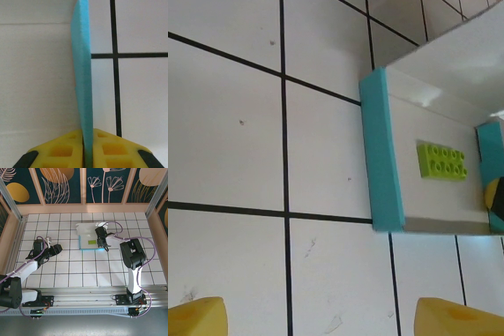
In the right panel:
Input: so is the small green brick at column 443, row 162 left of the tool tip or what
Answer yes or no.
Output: No.
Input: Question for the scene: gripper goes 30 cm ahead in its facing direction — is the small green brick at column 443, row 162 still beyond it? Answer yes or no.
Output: No.
